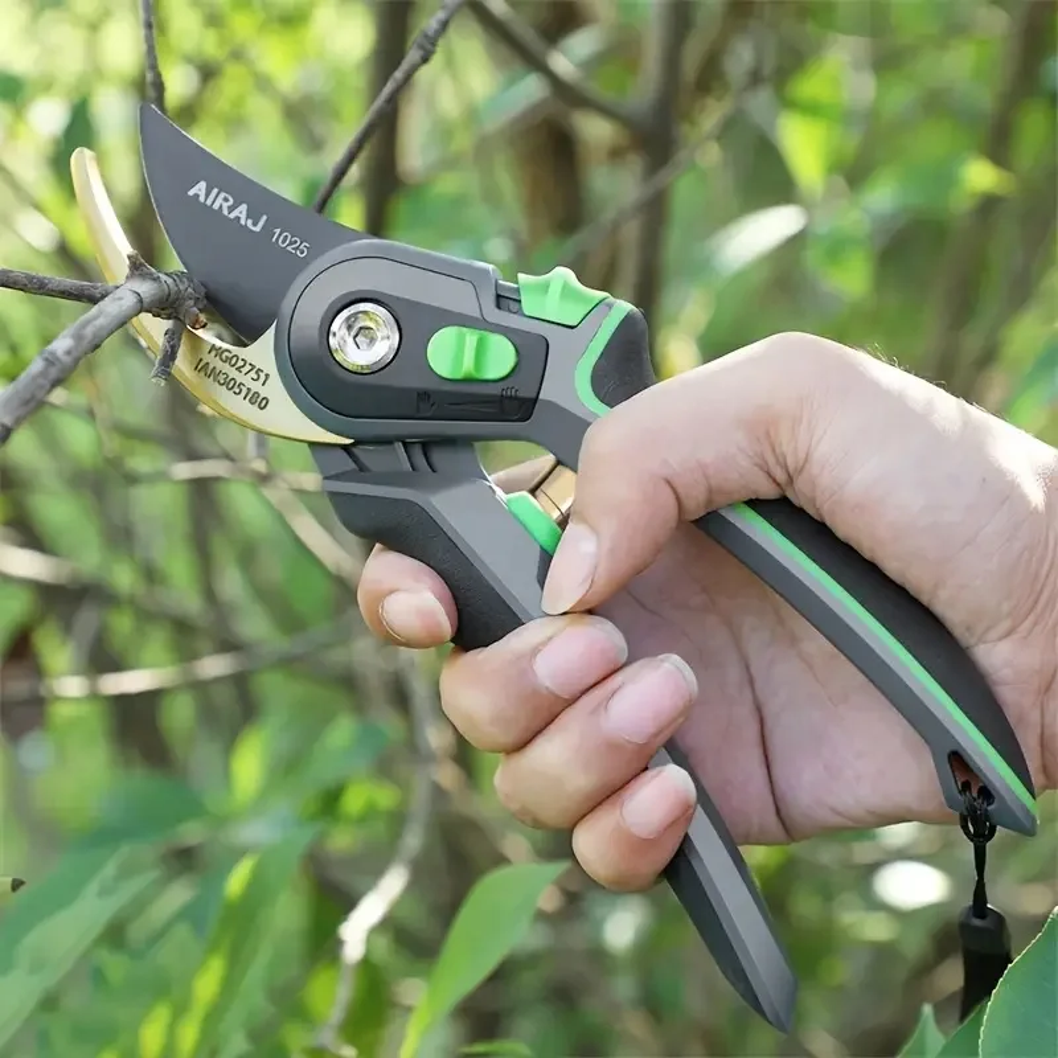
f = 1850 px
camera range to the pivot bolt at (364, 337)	0.33 m
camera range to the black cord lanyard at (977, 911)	0.34 m
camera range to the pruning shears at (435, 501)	0.33 m
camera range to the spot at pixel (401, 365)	0.33 m
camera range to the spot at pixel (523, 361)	0.33 m
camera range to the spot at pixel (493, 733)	0.36 m
